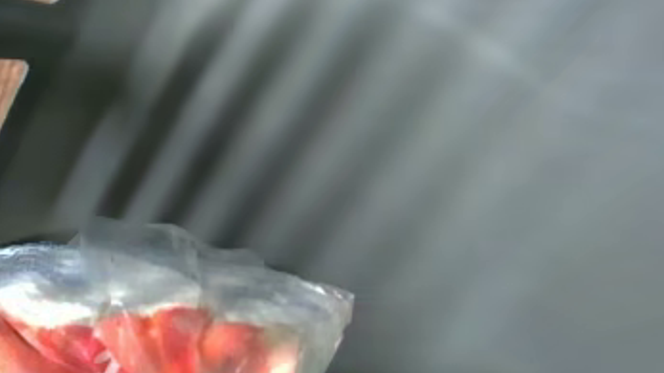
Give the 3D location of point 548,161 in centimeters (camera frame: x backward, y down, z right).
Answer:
(-10.7, -0.4, 3.4)

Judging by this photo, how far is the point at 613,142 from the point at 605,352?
0.119 ft

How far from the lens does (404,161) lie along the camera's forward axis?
0.355ft

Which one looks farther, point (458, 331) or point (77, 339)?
point (458, 331)

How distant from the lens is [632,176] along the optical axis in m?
0.107

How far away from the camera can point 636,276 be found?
0.110m

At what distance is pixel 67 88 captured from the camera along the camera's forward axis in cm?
10.1

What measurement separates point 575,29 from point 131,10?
2.77 inches

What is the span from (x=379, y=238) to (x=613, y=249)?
38mm

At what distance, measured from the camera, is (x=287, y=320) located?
0.293ft

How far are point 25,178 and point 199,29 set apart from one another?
41mm

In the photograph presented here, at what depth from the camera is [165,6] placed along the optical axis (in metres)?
0.103

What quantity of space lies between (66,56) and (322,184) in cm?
4.8

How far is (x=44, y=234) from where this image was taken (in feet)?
0.366

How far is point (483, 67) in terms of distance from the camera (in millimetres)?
104

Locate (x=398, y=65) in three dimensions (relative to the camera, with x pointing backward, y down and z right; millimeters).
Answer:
(-105, -19, 10)

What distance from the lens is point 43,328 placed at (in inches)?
3.65

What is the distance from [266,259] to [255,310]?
0.024 meters

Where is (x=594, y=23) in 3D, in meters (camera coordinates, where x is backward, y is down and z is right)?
(-0.102, -0.024, 0.039)
